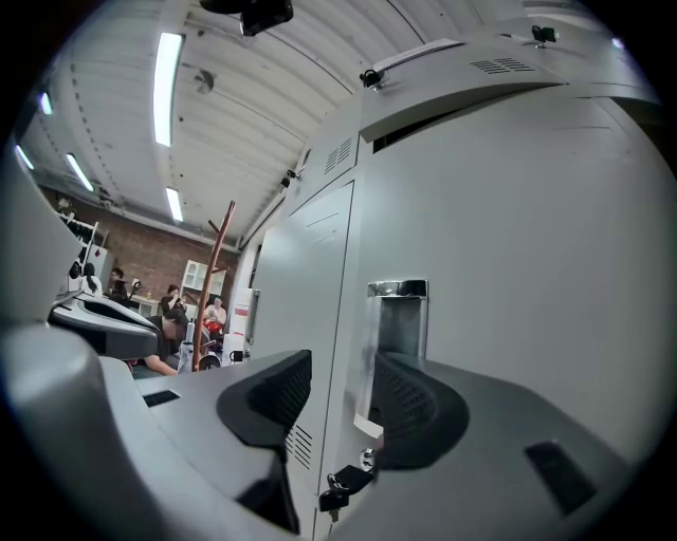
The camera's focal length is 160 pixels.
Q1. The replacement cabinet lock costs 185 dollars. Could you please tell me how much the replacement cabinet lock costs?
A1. 185 dollars

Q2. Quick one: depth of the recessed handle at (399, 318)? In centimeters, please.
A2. ~10.0 centimetres

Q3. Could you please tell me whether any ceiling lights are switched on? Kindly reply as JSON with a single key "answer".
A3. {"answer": "yes"}

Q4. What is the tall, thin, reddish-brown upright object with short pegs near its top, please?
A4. It looks like a wooden coat stand.

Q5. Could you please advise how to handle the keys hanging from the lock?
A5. Turn them gently, without forcing.

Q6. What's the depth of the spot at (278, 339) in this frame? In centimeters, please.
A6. ~21.6 centimetres

